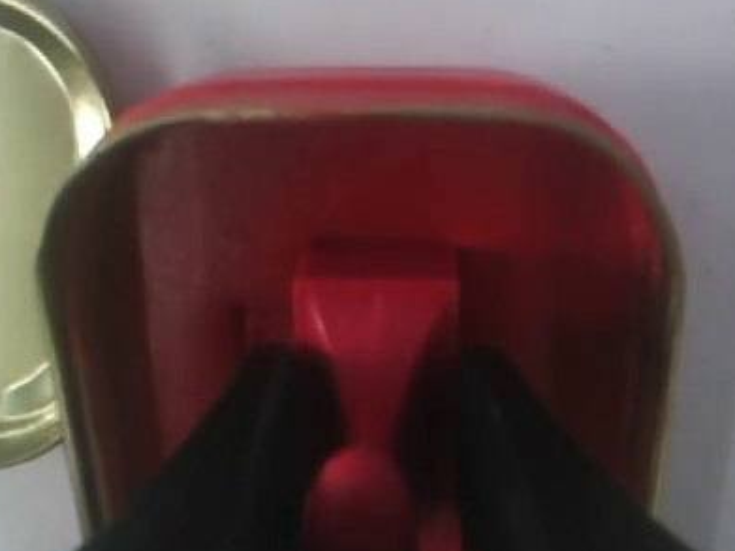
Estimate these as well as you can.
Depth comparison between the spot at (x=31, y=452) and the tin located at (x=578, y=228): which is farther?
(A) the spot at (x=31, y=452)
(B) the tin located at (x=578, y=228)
A
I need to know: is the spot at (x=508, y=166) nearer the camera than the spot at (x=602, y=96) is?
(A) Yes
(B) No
A
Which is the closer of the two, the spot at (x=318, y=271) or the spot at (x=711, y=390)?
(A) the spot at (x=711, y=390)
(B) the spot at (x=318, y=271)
B
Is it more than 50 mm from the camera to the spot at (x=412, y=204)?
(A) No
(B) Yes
B
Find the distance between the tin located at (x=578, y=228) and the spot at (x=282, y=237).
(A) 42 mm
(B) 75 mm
A
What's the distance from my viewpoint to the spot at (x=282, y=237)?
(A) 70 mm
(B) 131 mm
B
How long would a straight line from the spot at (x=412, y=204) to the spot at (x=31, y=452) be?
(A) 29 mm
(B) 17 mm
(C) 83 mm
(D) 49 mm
C
